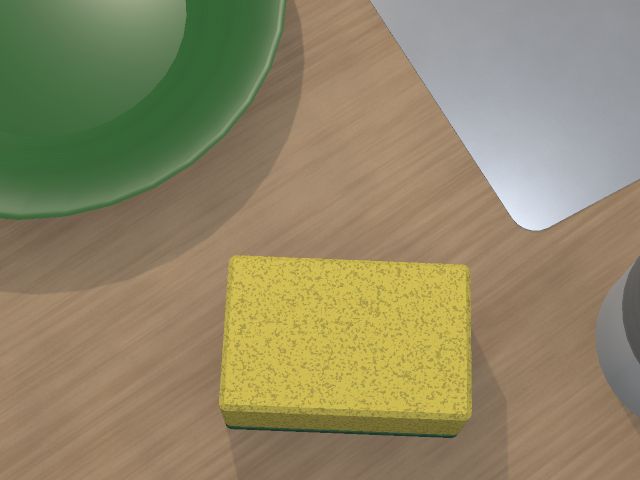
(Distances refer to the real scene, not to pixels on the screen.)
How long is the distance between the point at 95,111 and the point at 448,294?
176 mm

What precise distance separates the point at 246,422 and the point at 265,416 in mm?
15

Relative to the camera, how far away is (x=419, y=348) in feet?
1.343

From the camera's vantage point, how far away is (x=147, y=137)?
46.7 cm

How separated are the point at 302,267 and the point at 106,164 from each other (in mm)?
101

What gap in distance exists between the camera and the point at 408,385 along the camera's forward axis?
1.327 ft

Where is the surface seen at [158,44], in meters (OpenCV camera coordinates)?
(-0.072, -0.087, 0.491)

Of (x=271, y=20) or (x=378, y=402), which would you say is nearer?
(x=378, y=402)

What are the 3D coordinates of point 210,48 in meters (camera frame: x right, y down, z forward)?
(-0.048, -0.084, 0.485)

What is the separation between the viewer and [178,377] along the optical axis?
44.4 centimetres

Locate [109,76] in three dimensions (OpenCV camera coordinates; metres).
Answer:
(-0.092, -0.072, 0.485)

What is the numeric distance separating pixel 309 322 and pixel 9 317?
0.129m

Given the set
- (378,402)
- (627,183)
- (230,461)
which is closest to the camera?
(378,402)

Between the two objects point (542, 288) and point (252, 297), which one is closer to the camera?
point (252, 297)

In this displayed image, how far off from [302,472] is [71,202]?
0.142 m

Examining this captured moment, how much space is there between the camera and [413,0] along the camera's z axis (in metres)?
0.505

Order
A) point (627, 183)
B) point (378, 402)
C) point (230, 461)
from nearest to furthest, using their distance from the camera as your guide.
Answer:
point (378, 402)
point (230, 461)
point (627, 183)

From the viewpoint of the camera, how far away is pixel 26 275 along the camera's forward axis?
1.500 ft

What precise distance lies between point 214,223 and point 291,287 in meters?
0.065

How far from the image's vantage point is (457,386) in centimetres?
40.5

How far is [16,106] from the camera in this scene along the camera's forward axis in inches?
18.87

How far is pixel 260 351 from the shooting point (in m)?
0.408
